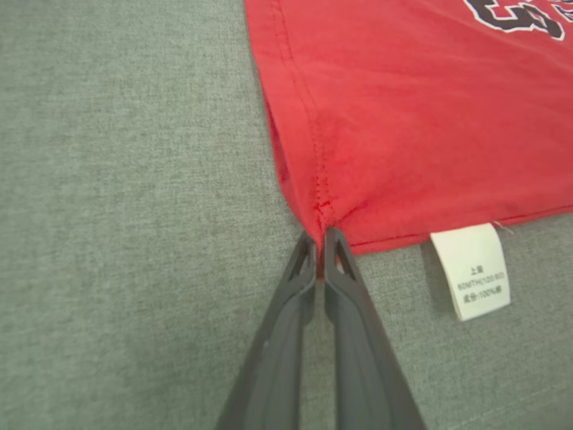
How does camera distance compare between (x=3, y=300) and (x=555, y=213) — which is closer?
(x=3, y=300)

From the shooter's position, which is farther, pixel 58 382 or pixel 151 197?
pixel 151 197

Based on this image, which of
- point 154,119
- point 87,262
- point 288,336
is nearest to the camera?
point 288,336

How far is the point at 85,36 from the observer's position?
12.5 centimetres

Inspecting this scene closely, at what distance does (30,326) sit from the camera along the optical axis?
0.083m

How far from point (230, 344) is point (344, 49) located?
13.8 cm

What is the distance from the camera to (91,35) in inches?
4.95

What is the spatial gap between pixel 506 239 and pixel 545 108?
0.087 m

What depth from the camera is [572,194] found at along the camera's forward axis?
124 mm

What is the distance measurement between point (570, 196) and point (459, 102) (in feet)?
0.236

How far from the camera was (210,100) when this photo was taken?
11.9 cm

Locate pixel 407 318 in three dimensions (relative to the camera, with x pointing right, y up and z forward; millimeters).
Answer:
(43, -37, 97)

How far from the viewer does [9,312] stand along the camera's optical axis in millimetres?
83

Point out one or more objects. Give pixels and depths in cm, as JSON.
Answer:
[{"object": "jersey", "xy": [473, 131], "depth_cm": 13.0}]

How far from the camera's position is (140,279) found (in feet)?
0.299

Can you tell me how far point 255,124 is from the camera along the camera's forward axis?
117 mm

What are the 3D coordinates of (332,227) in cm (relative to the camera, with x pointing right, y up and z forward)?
(1.6, -0.4, 9.9)

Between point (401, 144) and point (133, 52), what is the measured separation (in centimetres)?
11.7
